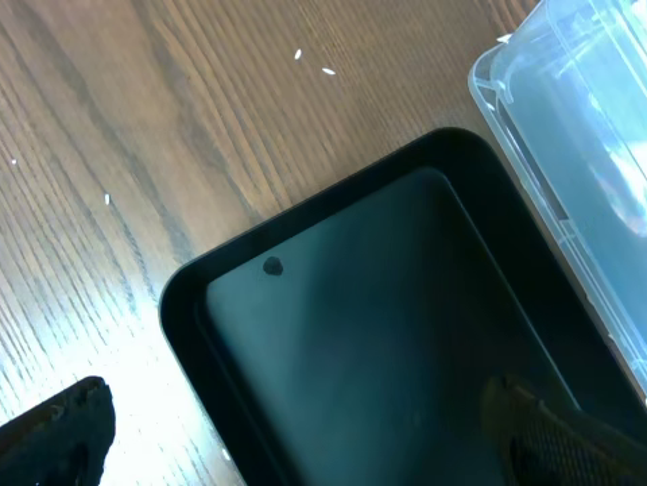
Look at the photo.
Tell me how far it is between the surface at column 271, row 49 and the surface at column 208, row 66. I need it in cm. 4.0 cm
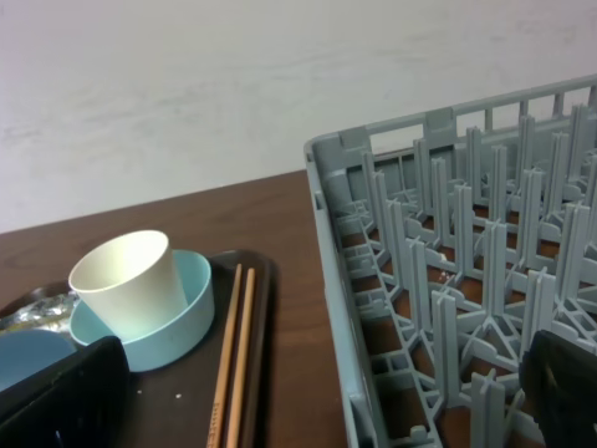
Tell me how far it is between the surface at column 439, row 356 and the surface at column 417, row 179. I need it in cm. 26.0 cm
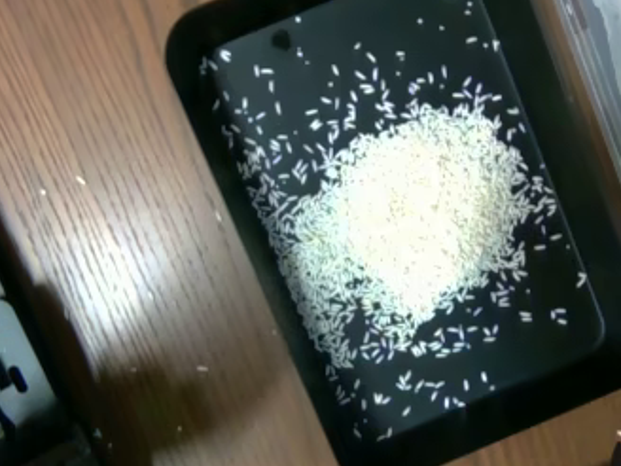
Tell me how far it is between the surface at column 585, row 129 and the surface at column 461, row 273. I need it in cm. 10.5 cm
